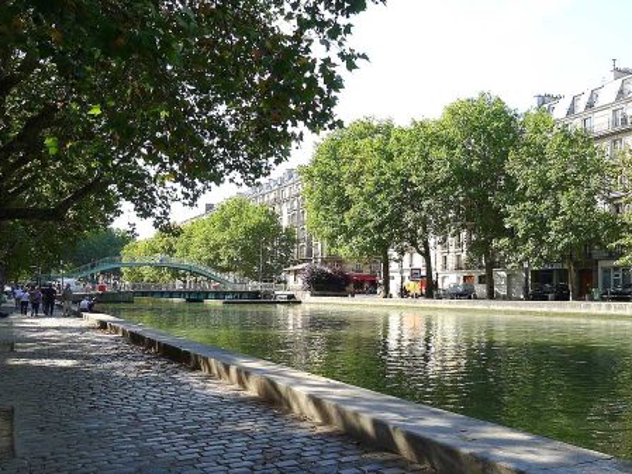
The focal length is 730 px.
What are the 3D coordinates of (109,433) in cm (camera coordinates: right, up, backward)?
(-211, -201, -743)

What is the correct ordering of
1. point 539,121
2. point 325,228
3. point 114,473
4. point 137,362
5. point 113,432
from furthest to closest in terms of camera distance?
point 325,228 → point 539,121 → point 137,362 → point 113,432 → point 114,473

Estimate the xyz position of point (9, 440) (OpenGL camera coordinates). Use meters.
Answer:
(-2.99, -1.99, -7.10)

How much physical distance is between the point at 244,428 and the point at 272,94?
4047 millimetres

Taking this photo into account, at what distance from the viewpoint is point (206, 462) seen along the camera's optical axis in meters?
6.19

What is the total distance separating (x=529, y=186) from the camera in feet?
162

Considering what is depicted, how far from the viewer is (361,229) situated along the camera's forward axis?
61.4m

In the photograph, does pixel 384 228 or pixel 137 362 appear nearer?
pixel 137 362

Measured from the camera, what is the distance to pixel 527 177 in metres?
49.7

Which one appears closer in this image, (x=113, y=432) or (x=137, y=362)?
(x=113, y=432)

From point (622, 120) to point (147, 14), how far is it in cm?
6186

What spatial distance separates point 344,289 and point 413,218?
19412 mm

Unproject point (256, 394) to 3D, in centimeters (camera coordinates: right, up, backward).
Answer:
(-78, -207, -960)

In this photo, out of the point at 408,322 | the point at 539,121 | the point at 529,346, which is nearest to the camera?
the point at 529,346

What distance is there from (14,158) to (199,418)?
13.5 meters

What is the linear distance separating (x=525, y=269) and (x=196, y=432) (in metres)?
56.0

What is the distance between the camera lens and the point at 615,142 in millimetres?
63490

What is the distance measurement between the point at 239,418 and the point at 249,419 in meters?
0.15

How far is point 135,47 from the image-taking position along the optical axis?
668cm

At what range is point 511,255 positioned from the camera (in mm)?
52377

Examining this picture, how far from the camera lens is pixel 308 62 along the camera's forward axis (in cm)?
880

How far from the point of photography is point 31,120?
15023mm

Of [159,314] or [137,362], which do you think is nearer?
[137,362]
